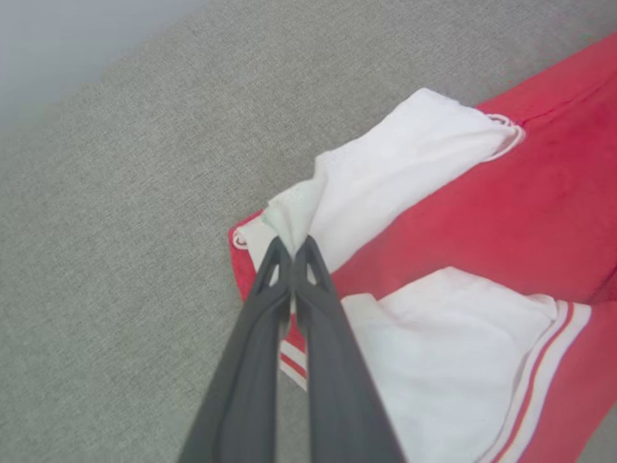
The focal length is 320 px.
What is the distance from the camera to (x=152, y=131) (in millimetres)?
231

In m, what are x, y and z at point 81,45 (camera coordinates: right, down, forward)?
(-0.262, -0.215, 0.342)

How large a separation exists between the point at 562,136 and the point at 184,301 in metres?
0.28

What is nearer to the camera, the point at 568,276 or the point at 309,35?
the point at 568,276

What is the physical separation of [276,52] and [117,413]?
273 mm

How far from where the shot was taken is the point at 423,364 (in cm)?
17.3

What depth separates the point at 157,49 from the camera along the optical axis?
0.26 meters

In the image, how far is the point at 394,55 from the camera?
0.24m

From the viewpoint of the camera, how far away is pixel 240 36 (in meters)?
0.25

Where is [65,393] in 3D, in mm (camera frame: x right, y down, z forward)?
(-149, 100, 186)

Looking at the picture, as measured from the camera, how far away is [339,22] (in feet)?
0.82

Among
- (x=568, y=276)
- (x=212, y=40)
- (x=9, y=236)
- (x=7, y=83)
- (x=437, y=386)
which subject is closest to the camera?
(x=437, y=386)

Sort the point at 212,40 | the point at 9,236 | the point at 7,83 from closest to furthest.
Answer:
the point at 9,236, the point at 212,40, the point at 7,83

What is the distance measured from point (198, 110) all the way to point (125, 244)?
0.11 meters

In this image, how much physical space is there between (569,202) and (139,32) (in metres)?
0.47

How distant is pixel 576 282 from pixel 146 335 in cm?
27.0

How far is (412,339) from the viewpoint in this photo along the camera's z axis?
0.17m

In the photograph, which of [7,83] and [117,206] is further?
[7,83]

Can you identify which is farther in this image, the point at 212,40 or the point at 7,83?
the point at 7,83

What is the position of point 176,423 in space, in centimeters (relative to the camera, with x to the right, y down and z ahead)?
(-7.7, 11.2, 18.1)

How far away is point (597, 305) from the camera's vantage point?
0.19m

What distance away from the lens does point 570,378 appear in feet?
0.57
